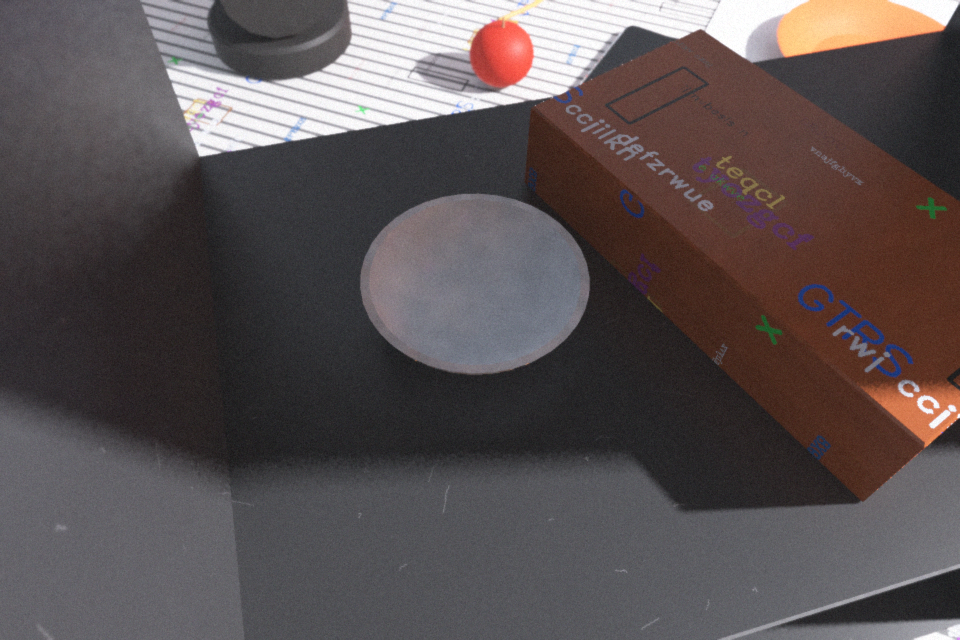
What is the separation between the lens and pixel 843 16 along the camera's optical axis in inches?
30.74

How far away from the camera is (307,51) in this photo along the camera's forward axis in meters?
0.711

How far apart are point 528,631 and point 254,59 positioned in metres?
0.644

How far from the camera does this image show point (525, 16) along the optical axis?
799 mm

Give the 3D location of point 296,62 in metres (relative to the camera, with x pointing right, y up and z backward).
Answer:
(-0.175, 0.246, -0.714)

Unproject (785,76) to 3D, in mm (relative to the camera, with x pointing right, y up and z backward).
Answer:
(143, 114, -350)

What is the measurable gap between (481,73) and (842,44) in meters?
0.379

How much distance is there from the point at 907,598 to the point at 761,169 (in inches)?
12.84

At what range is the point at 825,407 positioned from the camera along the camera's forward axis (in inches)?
8.71

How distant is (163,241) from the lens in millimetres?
211

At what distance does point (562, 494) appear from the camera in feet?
0.749

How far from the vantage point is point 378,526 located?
0.222 m

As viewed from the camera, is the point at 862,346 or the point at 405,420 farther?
the point at 405,420

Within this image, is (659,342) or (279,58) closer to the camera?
(659,342)

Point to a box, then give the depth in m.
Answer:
(769,245), 0.237 m

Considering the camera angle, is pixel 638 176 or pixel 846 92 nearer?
pixel 638 176

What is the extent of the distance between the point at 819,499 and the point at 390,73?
621 millimetres

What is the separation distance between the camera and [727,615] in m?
0.208
